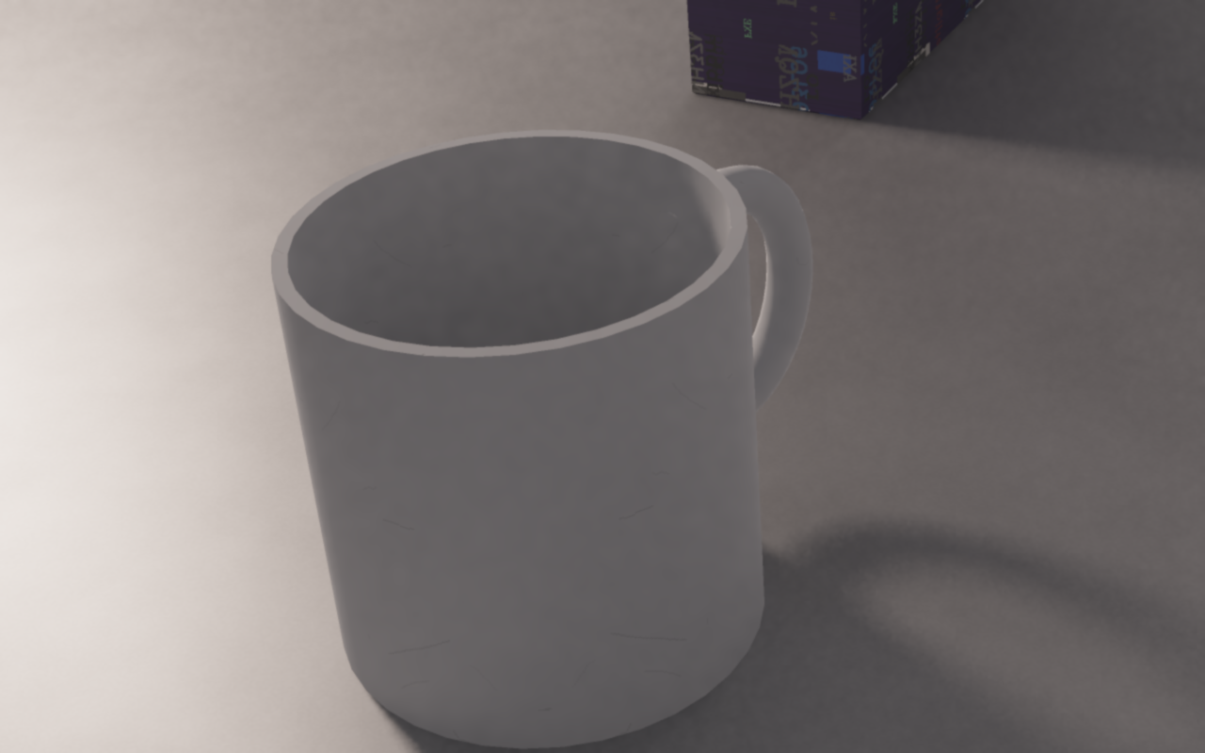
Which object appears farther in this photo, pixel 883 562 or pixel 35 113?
pixel 35 113

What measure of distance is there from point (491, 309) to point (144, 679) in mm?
104

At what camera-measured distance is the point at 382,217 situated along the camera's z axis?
0.39 metres

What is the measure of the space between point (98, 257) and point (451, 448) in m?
0.25

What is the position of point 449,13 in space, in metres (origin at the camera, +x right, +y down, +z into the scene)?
(-0.054, -0.129, 0.690)

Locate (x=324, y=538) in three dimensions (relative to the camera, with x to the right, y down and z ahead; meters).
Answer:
(-0.054, 0.032, 0.377)

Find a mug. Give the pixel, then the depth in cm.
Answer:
[545, 463], 33.2 cm

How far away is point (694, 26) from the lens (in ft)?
1.97

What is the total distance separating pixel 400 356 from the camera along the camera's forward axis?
324 mm

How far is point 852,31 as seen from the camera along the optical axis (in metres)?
0.57

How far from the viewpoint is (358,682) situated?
0.39 m

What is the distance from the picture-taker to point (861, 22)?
57.1 centimetres

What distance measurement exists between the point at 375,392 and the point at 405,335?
0.07m

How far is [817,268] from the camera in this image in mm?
513

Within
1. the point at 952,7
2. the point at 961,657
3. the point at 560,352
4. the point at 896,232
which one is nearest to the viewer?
the point at 560,352

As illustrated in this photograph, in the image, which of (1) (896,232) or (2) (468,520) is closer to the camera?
(2) (468,520)

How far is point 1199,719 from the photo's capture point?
358 millimetres
